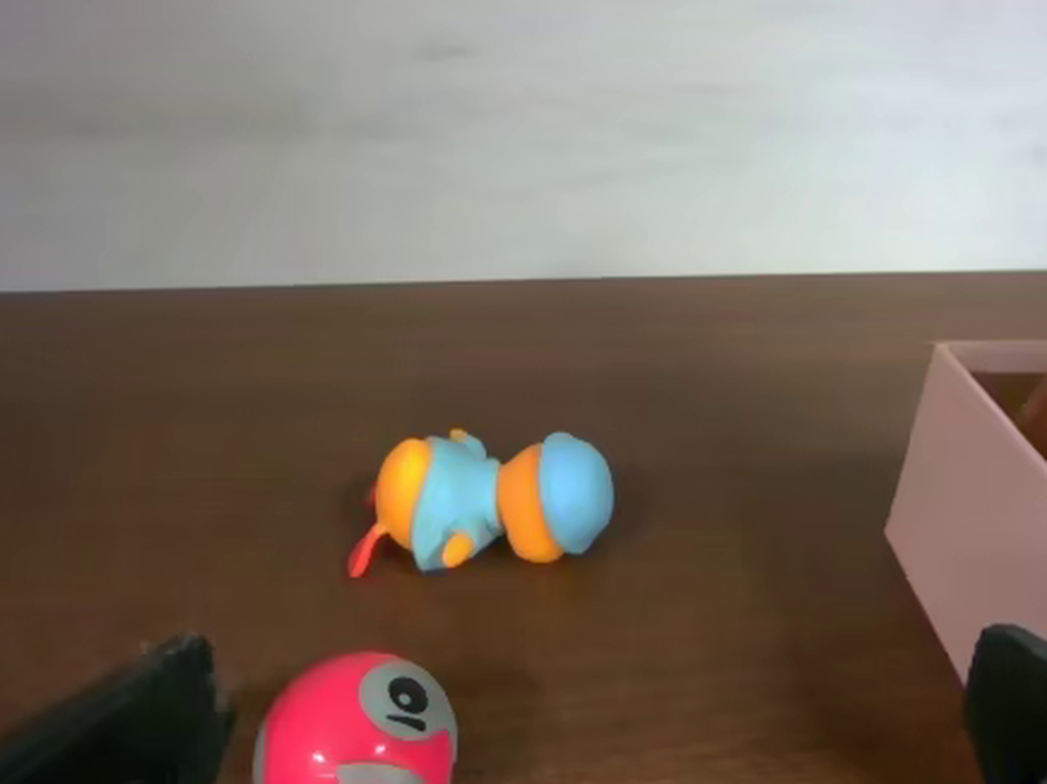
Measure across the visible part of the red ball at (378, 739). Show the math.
True size ~ 5.6 cm
Endpoints: (256, 739), (456, 739)
Size in pixels = 456 - 256 = 200 px
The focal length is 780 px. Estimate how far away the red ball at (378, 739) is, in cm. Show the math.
Distance = focal length * true size / size in pixels = 780 * 5.6 / 200 = 21.8 cm
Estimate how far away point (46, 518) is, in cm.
37.0
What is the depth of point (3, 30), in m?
0.504
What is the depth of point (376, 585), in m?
0.339
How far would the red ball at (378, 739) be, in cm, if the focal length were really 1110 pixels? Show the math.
Distance = focal length * true size / size in pixels = 1110 * 5.6 / 200 = 31.1 cm
